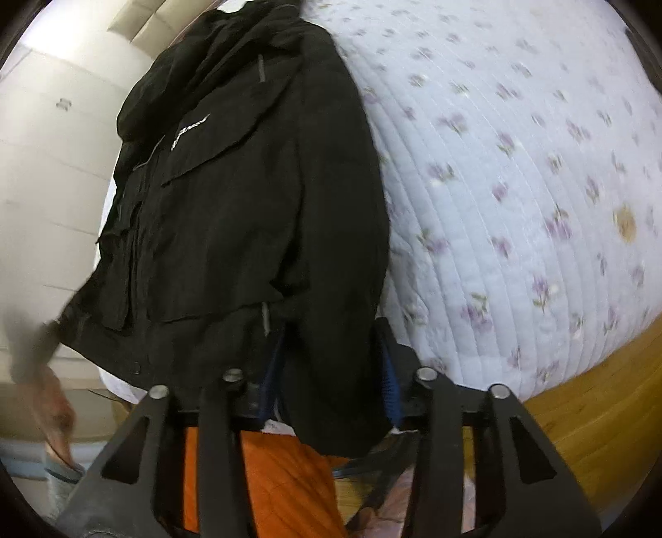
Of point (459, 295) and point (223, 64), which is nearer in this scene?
point (459, 295)

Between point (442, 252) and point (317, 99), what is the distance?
4.88 inches

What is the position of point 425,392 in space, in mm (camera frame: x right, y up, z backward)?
(32, -40, -71)

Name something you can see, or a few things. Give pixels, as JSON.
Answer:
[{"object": "orange cloth", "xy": [269, 480]}]

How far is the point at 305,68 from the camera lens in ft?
0.517

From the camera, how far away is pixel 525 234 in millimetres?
99

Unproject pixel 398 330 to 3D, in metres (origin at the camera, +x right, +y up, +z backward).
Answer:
(0.038, -0.033, -0.131)

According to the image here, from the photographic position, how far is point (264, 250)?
5.93 inches

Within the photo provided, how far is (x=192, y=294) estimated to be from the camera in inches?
6.69

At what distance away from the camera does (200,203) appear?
19.0 cm

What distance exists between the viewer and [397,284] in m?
0.132

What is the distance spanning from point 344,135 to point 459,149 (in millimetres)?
67

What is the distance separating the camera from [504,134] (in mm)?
105

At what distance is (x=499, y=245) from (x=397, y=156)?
0.252ft

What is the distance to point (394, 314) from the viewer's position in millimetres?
132

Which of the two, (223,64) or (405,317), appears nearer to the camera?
(405,317)

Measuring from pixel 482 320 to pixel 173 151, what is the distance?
0.329m
